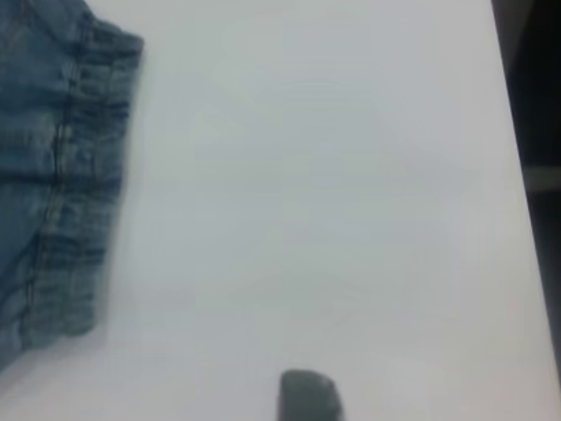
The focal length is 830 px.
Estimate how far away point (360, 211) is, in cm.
52.7
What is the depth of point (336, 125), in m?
0.559
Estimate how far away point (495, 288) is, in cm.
50.1
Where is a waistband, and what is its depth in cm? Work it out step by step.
Position in the image: (78, 185)
Edge pixels: (52, 180), (118, 192)
Size in the image = √((118 - 52)² + (192 - 180)²) = 67 px
True size ≈ 4.2 cm
Distance from the camera = focal length · true size / size in the image = 830 · 4.2 / 67 = 52.0 cm
